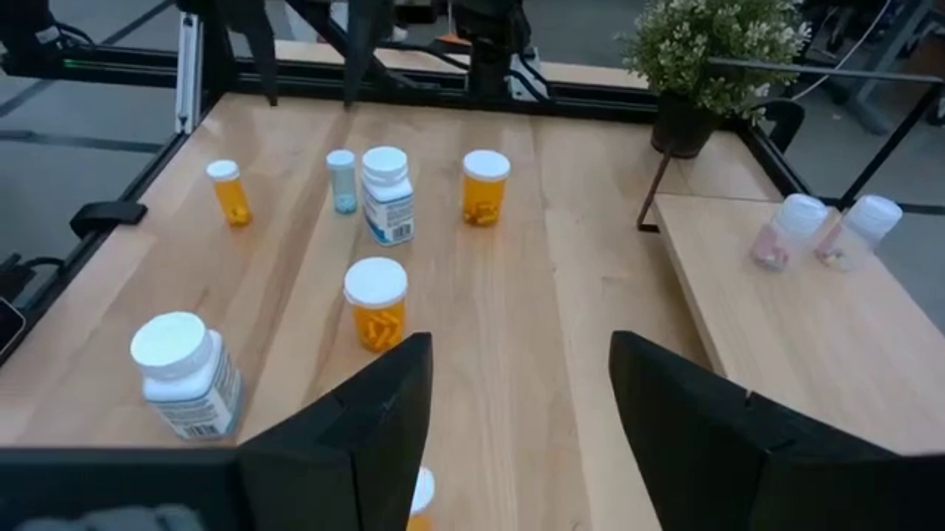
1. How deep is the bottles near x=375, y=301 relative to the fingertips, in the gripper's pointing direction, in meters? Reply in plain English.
0.203 metres in the pointing direction.
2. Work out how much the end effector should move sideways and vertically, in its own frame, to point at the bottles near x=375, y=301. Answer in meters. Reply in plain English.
Move 0.079 metres left and 0.082 metres down.
